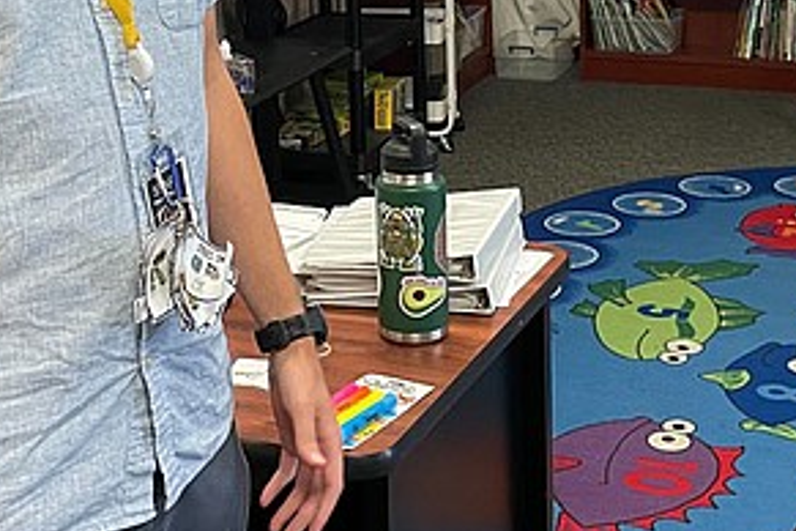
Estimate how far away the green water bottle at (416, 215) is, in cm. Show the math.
Opposite edges: (407, 114), (411, 345)
True span: about 27.9 cm
Apparent span = sqrt((411 - 407)^2 + (345 - 114)^2) = 231 px
Focal length: about 1790 px
Distance from the camera = focal length * true span / apparent span = 1790 * 27.9 / 231 = 216.2 cm
